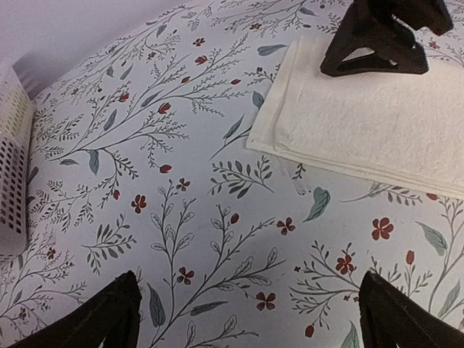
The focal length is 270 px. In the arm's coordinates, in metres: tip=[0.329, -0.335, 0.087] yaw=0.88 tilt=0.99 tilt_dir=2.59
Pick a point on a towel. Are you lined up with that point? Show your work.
Towel: at (422, 132)
Where the gripper would land if it went straight down: (274, 294)
Error right in the image ~ 0.129 m
Error up in the image ~ 0.108 m
Image right, in the arm's axes = (cos(yaw), sin(yaw)) = (cos(0.88), sin(0.88)) = (0.637, 0.771)
Image up, in the arm's axes = (-sin(yaw), cos(yaw)) = (-0.771, 0.637)
Move = error right * image right + error up * image up = 0.129 * (0.637, 0.771) + 0.108 * (-0.771, 0.637) = (-0.001, 0.168) m
Target = tip + move = (0.329, -0.335) + (-0.001, 0.168) = (0.328, -0.167) m
Length of the move = sqrt((-0.001)**2 + 0.168**2) = 0.168 m
Lined up (within 0.02 m)? 0.168 >= 0.02, so no
